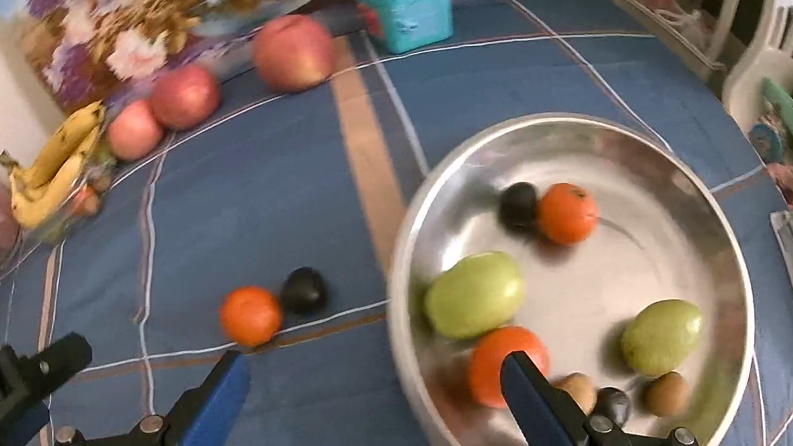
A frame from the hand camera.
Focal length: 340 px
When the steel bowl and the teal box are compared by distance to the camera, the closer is the steel bowl.
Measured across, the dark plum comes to 29 mm.
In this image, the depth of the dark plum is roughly 183 mm.
